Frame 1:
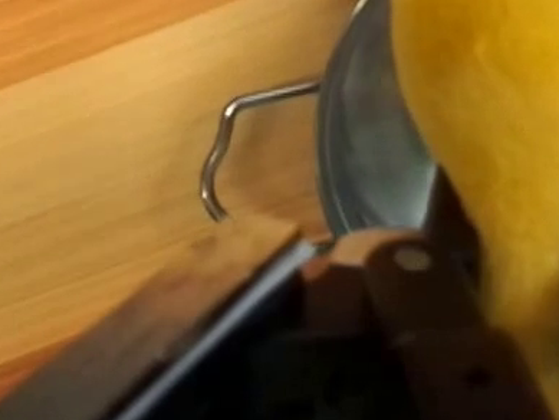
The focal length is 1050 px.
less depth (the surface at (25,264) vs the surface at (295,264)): surface at (295,264)
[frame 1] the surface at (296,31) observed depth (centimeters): 24
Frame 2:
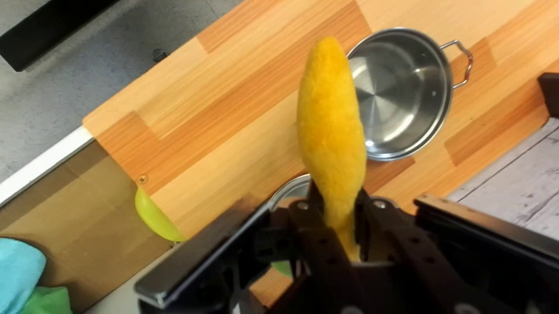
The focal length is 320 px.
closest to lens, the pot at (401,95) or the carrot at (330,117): carrot
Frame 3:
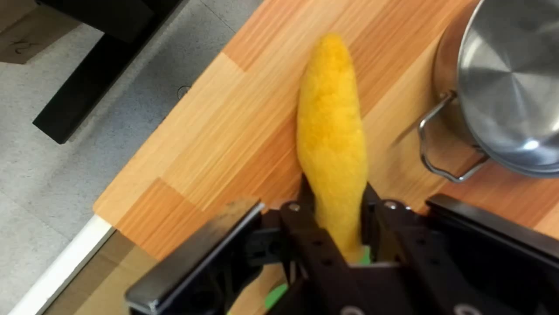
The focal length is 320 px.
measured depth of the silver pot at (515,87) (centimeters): 17
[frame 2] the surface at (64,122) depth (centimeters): 77
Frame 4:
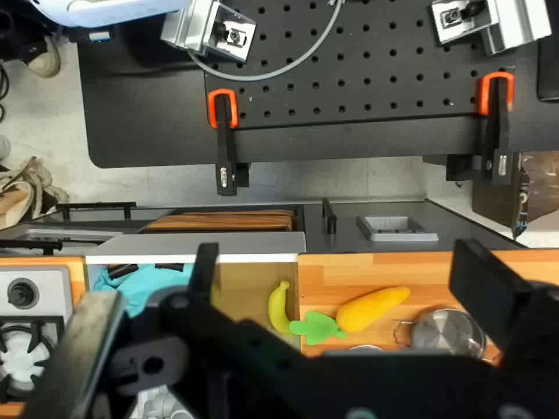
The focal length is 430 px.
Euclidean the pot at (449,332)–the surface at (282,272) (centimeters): 27
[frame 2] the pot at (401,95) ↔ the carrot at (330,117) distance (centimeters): 15
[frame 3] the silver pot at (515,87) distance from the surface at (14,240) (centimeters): 100
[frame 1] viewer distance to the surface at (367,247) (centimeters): 14
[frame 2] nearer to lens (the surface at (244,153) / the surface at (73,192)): surface at (244,153)
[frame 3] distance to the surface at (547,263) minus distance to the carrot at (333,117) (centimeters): -5
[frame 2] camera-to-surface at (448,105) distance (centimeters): 25
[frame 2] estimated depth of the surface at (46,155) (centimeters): 27
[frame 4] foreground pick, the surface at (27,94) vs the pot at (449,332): pot at (449,332)
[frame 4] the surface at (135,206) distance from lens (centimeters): 114
